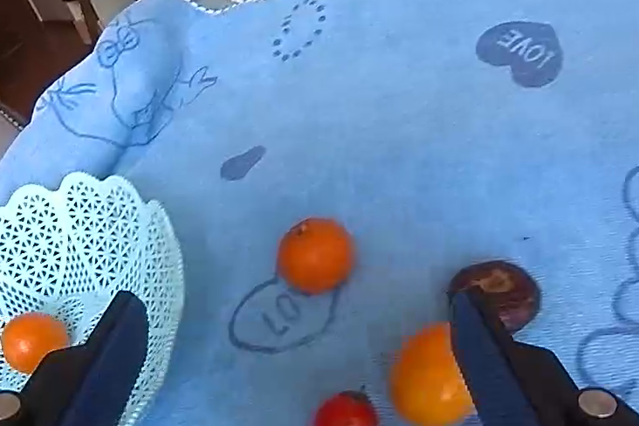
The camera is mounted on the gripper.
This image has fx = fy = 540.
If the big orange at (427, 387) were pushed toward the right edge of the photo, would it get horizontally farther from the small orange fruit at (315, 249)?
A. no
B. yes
B. yes
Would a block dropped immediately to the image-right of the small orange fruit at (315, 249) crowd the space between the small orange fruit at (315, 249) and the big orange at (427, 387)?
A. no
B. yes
B. yes
